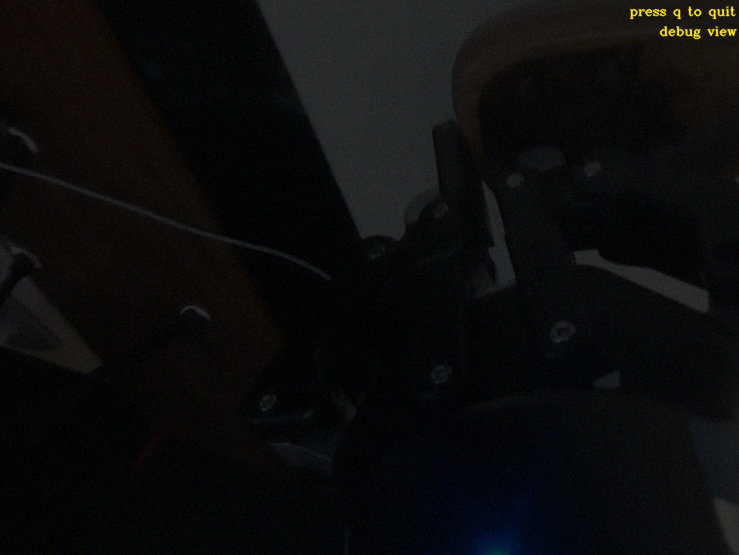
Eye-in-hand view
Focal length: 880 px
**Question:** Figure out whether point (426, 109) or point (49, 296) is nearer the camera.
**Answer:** Should be point (426, 109).

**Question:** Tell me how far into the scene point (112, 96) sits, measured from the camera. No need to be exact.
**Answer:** I'd estimate 74 centimetres.

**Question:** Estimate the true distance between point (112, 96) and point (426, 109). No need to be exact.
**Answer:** It comes to 33 centimetres.

